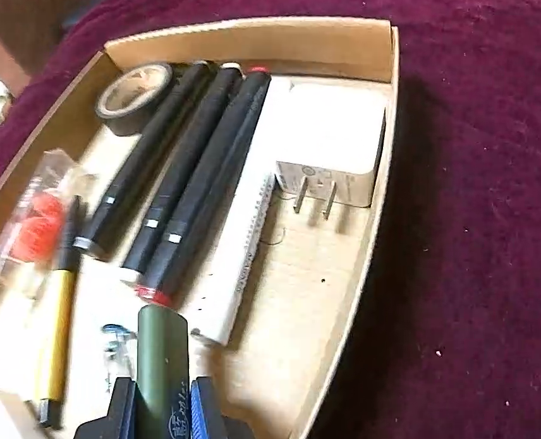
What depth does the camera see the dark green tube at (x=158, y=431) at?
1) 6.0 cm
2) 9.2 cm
2)
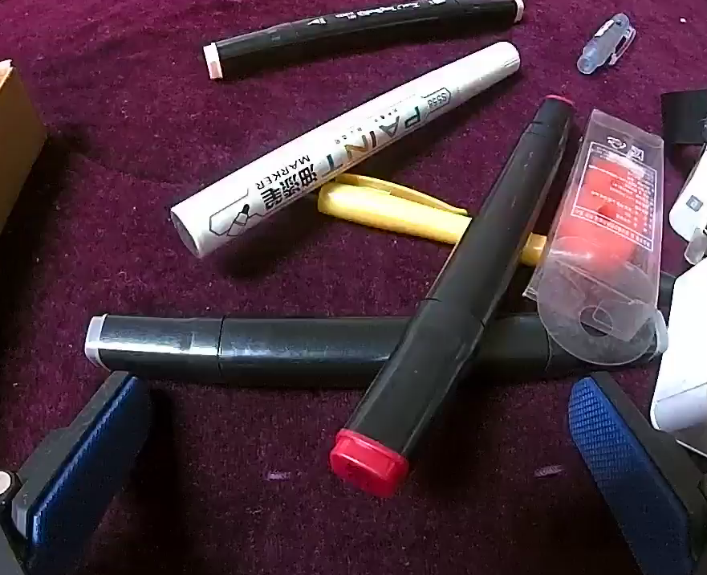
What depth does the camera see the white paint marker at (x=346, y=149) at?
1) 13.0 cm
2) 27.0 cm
1)
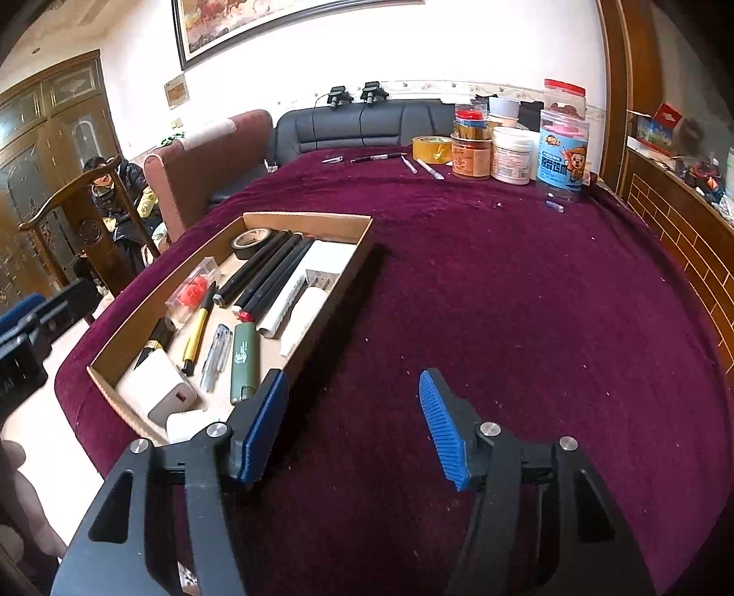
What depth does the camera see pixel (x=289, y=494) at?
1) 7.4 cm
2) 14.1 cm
2)
